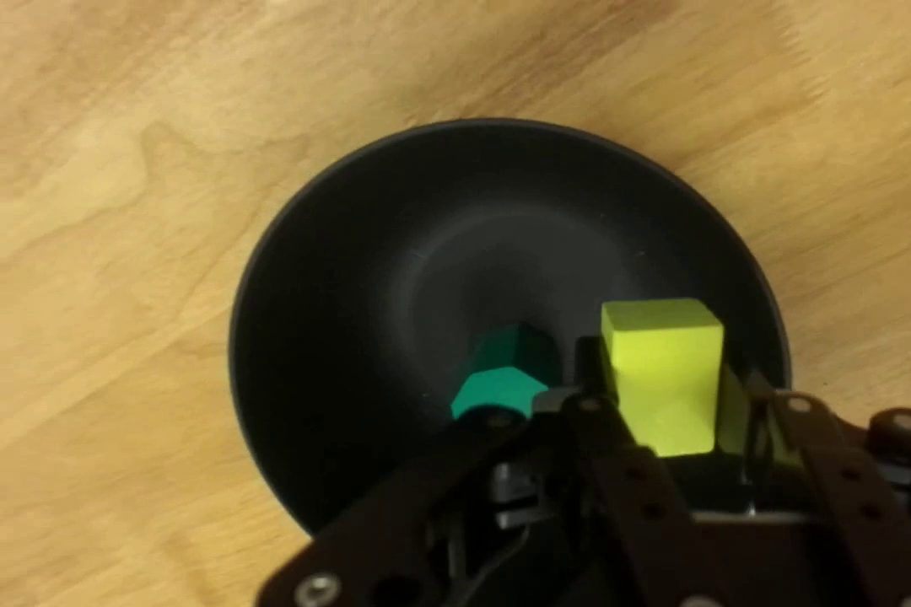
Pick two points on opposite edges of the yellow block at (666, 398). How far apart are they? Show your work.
True size ≈ 4.2 cm
Edges: (661, 299), (669, 456)
Size in pixels = sqrt((669 - 661)^2 + (456 - 299)^2) = 157 px
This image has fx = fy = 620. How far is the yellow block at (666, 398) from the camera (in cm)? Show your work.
Distance = focal length * true size / size in pixels = 620 * 4.2 / 157 = 16.6 cm
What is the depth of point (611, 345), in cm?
15.7
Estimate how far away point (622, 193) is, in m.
0.204
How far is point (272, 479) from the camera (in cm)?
20.0
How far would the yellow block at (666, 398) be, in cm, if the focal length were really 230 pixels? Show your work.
Distance = focal length * true size / size in pixels = 230 * 4.2 / 157 = 6.2 cm
